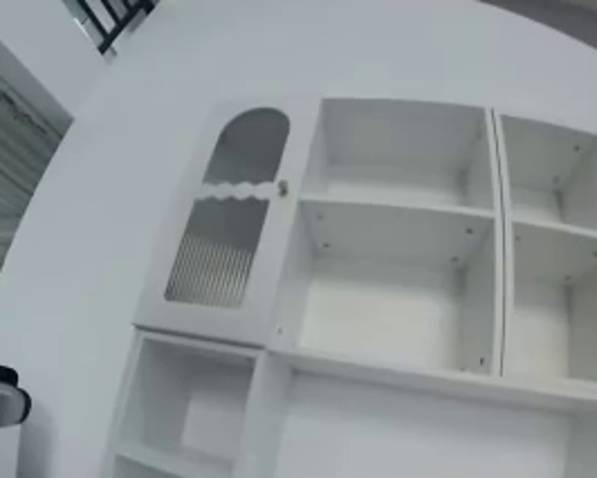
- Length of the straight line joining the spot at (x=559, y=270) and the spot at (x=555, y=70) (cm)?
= 99.6
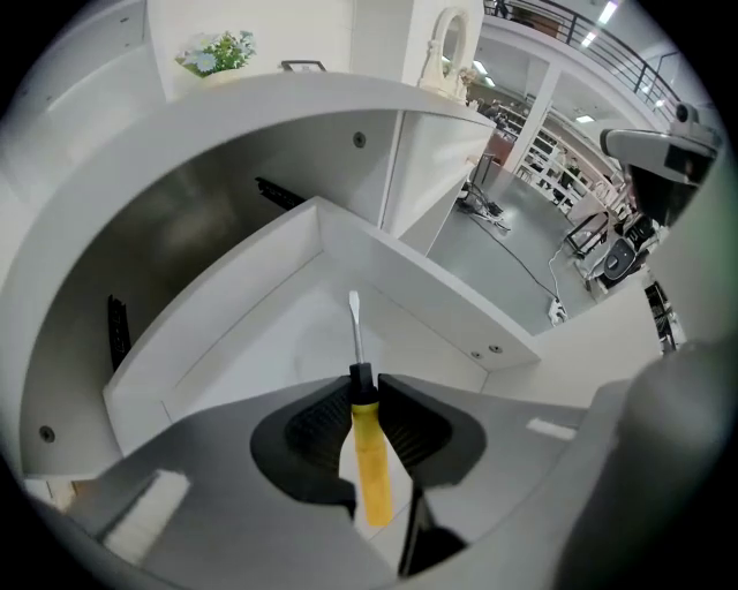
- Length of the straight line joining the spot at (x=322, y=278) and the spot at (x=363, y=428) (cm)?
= 17.2
